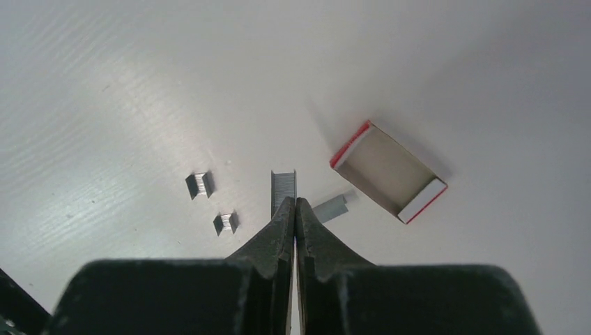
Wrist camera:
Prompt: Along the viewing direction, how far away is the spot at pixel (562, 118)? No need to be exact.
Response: Approximately 18cm.

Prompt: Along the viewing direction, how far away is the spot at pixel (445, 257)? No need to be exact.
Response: Approximately 22cm.

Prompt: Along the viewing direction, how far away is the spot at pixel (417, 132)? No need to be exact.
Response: Approximately 19cm.

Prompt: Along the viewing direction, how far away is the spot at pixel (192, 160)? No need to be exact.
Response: Approximately 21cm.

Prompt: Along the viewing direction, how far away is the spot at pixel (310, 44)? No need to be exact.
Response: Approximately 18cm.

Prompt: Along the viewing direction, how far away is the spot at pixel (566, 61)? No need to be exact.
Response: Approximately 17cm.

